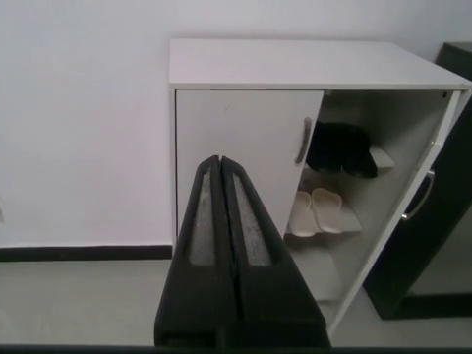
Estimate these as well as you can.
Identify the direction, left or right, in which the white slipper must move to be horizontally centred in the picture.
Left
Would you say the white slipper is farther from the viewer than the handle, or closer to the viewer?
Farther
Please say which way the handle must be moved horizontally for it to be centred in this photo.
Left
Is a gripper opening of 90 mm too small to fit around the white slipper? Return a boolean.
False
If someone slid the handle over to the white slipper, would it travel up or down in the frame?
Down
